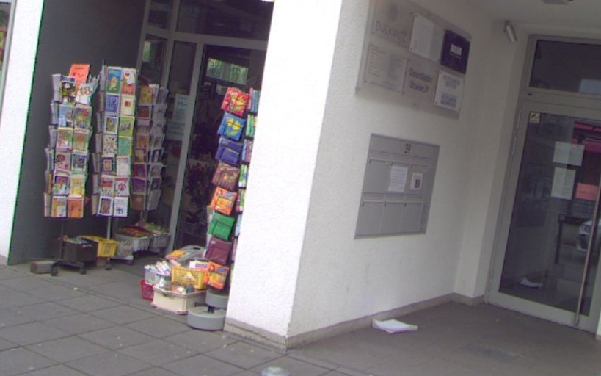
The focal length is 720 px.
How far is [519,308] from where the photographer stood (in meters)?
7.63

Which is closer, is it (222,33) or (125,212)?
(125,212)

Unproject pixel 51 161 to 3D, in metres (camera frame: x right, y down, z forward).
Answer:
(-2.26, -0.24, 6.73)

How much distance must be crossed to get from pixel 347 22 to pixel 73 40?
10.7 feet

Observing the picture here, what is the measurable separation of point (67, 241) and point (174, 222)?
1.34 m

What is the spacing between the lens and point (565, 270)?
993cm

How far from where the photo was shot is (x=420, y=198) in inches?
256

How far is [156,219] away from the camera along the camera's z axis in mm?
8419

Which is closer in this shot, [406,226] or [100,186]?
[406,226]

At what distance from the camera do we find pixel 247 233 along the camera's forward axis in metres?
5.44

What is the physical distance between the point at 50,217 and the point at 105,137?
91 centimetres

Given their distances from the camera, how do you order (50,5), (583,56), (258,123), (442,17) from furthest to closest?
(583,56) > (50,5) > (442,17) > (258,123)

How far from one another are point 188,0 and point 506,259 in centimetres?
447

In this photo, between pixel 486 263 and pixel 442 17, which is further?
pixel 486 263

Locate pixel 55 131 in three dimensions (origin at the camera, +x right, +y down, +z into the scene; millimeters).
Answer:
(-2229, -492, 6735)

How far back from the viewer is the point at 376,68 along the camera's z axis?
5588 mm

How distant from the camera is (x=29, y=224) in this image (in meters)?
7.10

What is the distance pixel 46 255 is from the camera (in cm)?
728

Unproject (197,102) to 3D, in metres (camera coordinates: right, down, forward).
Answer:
(-1.11, -0.90, 7.97)

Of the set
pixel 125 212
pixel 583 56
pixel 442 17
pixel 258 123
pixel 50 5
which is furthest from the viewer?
pixel 583 56

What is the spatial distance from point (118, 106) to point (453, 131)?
10.7 ft

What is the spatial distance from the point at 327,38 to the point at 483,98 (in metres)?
2.94

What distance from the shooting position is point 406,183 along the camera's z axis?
625 centimetres
